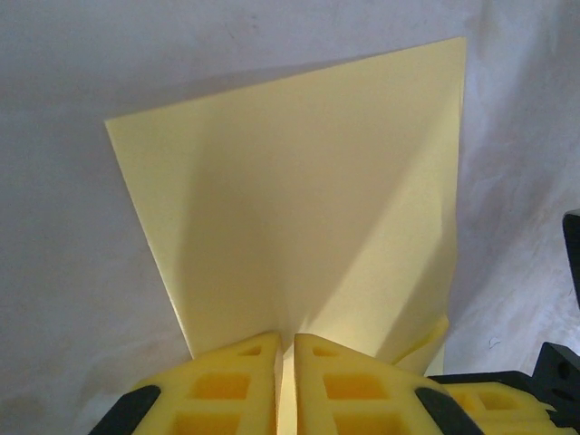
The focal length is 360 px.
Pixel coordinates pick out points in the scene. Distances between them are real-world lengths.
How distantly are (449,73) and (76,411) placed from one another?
122 mm

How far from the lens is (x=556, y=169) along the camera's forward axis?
16.9 centimetres

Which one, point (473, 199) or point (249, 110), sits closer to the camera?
point (249, 110)

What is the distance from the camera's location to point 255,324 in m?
0.086

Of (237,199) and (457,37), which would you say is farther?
(457,37)

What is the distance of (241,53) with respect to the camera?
0.065 meters

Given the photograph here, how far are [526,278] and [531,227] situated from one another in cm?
3.4

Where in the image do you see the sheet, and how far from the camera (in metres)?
(308, 199), 0.084 metres

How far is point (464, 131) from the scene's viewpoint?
0.375 ft

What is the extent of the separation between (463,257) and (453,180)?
38mm

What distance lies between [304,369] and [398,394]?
0.018 metres

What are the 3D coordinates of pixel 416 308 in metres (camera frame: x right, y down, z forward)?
(0.048, 0.032, 0.130)

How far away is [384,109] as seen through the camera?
9.0 cm

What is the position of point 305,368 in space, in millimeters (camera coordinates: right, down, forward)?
(4, 30, 71)

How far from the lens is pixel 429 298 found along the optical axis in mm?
133

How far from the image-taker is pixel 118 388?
0.232ft

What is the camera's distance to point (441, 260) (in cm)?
13.0

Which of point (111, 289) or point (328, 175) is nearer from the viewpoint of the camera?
point (111, 289)
